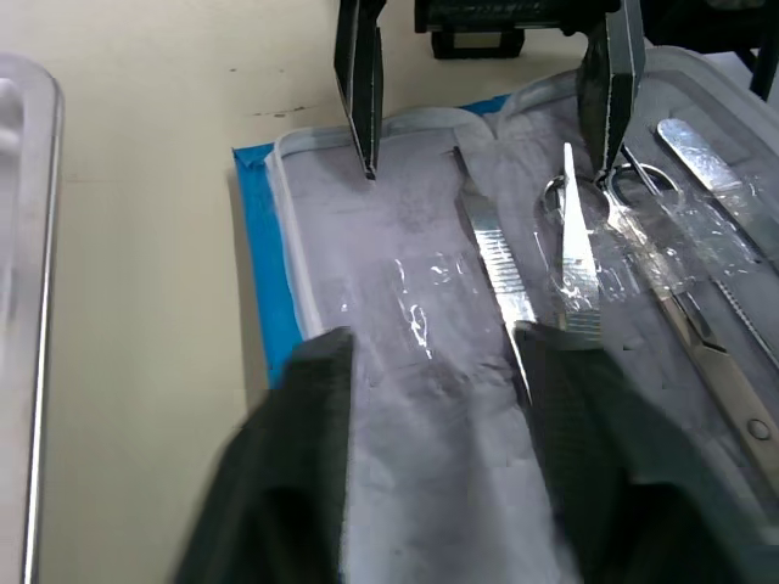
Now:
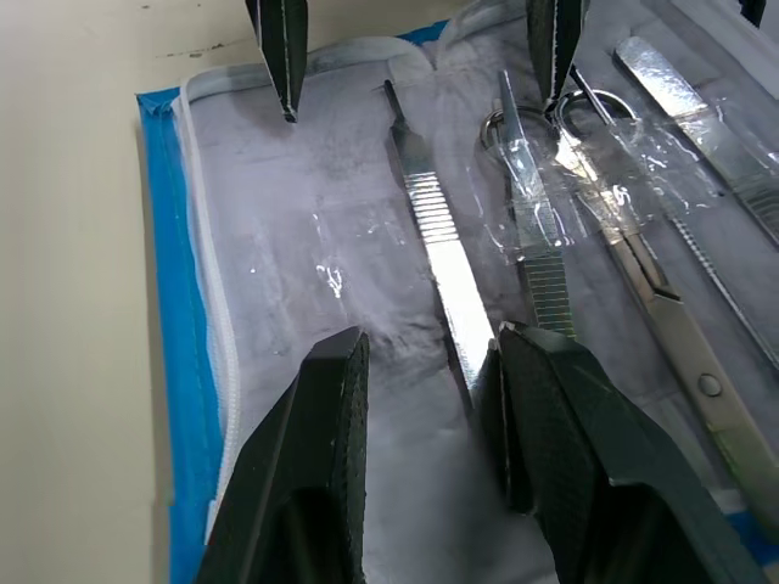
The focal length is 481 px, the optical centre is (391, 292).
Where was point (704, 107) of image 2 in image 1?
[739, 184]
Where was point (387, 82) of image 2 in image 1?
[456, 147]
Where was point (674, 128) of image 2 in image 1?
[713, 201]
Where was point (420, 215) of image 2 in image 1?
[490, 268]
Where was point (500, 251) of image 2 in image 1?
[562, 302]
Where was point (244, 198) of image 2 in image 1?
[332, 246]
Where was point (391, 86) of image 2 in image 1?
[459, 152]
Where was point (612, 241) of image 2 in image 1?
[662, 298]
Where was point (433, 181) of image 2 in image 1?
[500, 238]
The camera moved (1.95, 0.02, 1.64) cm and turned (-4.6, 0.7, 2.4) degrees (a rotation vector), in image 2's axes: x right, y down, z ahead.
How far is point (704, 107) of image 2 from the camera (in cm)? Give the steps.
Match in image 1: (739, 184)
Lens distortion: small
Without the rotation = (739, 184) rotated by (4.6, -0.7, -2.4) degrees = (732, 129)
Parallax in x = 732 - 704 = 28 px
Pixels from centre = 732 - 391 = 341 px
Depth = (focal length * move right - pixels from centre * move ahead) / parallax = (481 * 1.95 - 341 * 1.64) / 28 = (937.95 - 559.24) / 28 = 378.71 / 28 = 13.5 cm
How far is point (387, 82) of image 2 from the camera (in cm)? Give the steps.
Match in image 1: (456, 147)
Lens distortion: small
Without the rotation = (456, 147) rotated by (4.6, -0.7, -2.4) degrees = (445, 101)
Parallax in x = 445 - 387 = 58 px
Pixels from centre = 445 - 391 = 54 px
Depth = (focal length * move right - pixels from centre * move ahead) / parallax = (481 * 1.95 - 54 * 1.64) / 58 = (937.95 - 88.56) / 58 = 849.39 / 58 = 14.6 cm
